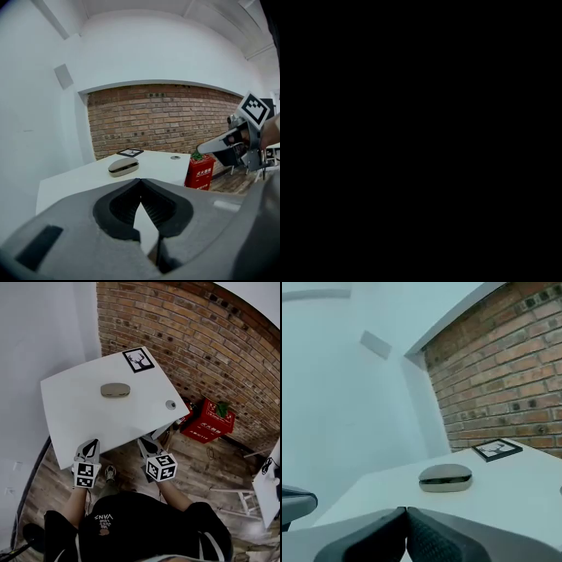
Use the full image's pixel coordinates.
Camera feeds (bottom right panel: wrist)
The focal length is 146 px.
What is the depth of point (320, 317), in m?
0.79
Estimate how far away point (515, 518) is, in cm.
21.4
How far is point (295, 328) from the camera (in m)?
0.72
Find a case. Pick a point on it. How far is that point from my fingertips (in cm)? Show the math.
Where the fingertips would meet: pixel (395, 503), depth: about 10.7 cm
Case: pixel (444, 476), depth: about 39.2 cm
Forward = object depth - fingertip depth = 39.2 - 10.7 = 28.5 cm
Right of the fingertips: about 12.0 cm
Down from the fingertips: about 6.5 cm
Total distance = sqrt(forward^2 + right^2 + down^2) = sqrt(28.5^2 + 12.0^2 + 6.5^2) = 31.6 cm
